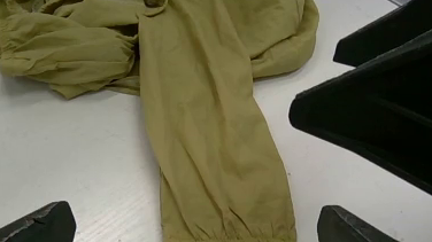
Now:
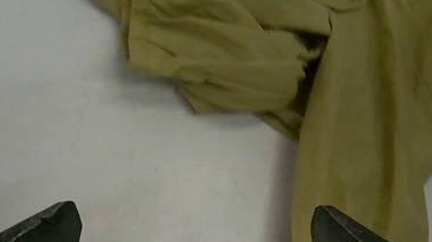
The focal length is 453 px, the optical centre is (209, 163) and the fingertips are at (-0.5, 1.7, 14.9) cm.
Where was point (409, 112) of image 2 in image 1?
[216, 51]
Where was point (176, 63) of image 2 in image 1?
[32, 62]
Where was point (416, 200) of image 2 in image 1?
[242, 99]
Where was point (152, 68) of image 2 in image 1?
[15, 67]
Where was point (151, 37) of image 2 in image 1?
[15, 56]
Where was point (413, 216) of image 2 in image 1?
[243, 108]
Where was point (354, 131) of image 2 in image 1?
[177, 71]
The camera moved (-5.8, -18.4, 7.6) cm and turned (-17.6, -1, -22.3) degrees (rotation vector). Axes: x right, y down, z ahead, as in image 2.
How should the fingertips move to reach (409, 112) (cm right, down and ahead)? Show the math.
In image 1: (216, 51)
Lens distortion: small
Without the rotation = (216, 51) rotated by (17.6, 1, 22.3) degrees = (302, -96)
Disparity in y = -96 - 112 = -208 px
Pixels from centre = -96 - 163 = -259 px
Depth = (focal length * move down - pixels from centre * move ahead) / disparity = (453 * (-18.4) - (-259) * 7.6) / (-208) = (-8335.2 - (-1968.4)) / (-208) = -6366.8 / (-208) = 30.6 cm
Right of the camera = (x - centre x) * depth / focal length = (409 - 209) * 30.6 / 453 = 13.5 cm
Down from the camera = (y - centre y) * depth / focal length = (112 - 163) * 30.6 / 453 = -3.4 cm
Offset = (right, down, depth) - fingertips = (13.5, -3.4, 30.6) - (-0.5, 1.7, 14.9) = (14.0, -5.1, 15.7) cm
Between the fingers? no
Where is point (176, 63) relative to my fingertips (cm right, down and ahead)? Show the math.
In image 1: (32, 62)
Lens distortion: small
Without the rotation = (32, 62) rotated by (17.6, 1, 22.3) degrees = (103, -167)
Disparity in y = -167 - 63 = -230 px
Pixels from centre = -167 - 163 = -330 px
Depth = (focal length * move down - pixels from centre * move ahead) / disparity = (453 * (-18.4) - (-330) * 7.6) / (-230) = (-8335.2 - (-2508)) / (-230) = -5827.2 / (-230) = 25.3 cm
Right of the camera = (x - centre x) * depth / focal length = (176 - 209) * 25.3 / 453 = -1.8 cm
Down from the camera = (y - centre y) * depth / focal length = (63 - 163) * 25.3 / 453 = -5.6 cm
Offset = (right, down, depth) - fingertips = (-1.8, -5.6, 25.3) - (-0.5, 1.7, 14.9) = (-1.3, -7.3, 10.4) cm
Between the fingers? no
